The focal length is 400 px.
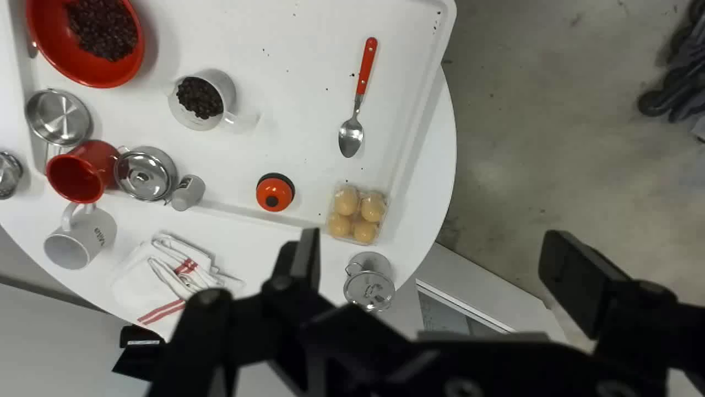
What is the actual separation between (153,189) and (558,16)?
144.3 cm

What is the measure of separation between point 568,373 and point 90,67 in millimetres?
751

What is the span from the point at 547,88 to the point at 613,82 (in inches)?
9.38

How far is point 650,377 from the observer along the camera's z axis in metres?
0.077

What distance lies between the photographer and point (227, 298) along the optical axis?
0.107 m

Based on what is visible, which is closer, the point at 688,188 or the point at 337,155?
the point at 337,155

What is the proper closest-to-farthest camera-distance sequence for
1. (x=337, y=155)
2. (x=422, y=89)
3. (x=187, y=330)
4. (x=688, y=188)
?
(x=187, y=330), (x=422, y=89), (x=337, y=155), (x=688, y=188)

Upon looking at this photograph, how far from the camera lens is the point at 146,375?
965 millimetres

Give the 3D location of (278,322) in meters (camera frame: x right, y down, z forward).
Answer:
(-0.020, 0.033, 0.109)

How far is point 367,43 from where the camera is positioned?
0.616m

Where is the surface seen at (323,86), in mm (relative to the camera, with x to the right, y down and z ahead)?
(-47, -183, 655)

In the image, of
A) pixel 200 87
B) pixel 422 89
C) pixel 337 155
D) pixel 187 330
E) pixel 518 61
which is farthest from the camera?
pixel 518 61

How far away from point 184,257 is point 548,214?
5.331 feet

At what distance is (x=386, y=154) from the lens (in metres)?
0.712

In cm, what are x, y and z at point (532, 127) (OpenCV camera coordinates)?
(73.5, -29.4, 164.6)

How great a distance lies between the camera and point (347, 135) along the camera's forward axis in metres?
0.687

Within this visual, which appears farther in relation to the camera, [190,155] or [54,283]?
[54,283]

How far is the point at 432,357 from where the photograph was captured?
0.079 meters

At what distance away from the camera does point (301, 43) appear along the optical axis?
624 mm

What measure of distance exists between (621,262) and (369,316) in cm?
231.5

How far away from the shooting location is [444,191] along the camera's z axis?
0.742 metres

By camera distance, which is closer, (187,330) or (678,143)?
(187,330)

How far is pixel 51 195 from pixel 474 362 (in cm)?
91.3
